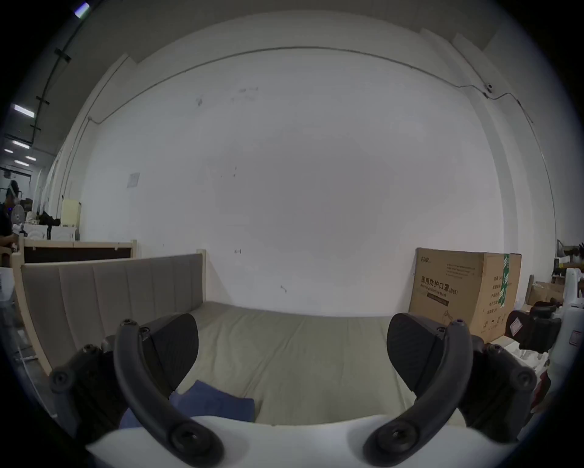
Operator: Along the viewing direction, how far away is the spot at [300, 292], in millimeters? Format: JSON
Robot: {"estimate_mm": 1090}
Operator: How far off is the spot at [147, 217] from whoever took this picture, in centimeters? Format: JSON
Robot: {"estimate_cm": 121.4}
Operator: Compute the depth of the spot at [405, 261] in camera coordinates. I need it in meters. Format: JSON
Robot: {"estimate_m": 1.038}
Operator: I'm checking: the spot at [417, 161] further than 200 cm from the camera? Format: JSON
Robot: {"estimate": false}
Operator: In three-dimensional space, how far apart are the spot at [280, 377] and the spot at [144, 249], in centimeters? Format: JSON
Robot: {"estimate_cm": 155.1}
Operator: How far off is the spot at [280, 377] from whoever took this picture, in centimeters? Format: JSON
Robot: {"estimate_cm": 47.2}
